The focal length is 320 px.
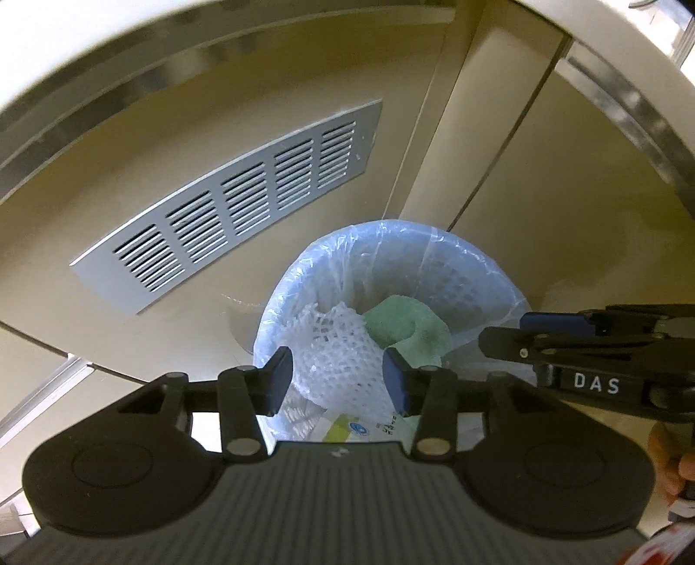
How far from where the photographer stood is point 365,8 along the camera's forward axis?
0.419 feet

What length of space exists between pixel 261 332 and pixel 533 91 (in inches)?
11.57

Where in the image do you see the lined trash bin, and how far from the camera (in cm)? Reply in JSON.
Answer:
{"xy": [391, 264], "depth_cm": 31.2}

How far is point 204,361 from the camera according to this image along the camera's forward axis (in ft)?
1.176

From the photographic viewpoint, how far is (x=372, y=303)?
0.354 m

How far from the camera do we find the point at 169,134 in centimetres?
12.4

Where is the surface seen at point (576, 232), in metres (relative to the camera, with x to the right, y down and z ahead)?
(0.219, -0.038, 0.236)

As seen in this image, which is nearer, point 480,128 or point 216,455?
point 216,455

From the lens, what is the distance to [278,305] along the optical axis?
0.247 m

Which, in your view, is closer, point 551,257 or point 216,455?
point 216,455

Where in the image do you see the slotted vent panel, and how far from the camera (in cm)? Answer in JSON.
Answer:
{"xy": [243, 204], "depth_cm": 20.5}

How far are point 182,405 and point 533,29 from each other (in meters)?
0.306

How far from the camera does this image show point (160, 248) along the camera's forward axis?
6.99 inches

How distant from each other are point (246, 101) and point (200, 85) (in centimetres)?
3.0

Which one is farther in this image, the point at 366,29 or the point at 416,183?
the point at 416,183

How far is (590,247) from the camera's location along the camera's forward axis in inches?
9.05

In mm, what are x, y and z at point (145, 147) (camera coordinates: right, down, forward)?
(-88, -57, 119)

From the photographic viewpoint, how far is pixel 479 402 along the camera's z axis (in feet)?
0.282

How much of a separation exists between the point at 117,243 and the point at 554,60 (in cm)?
32.1
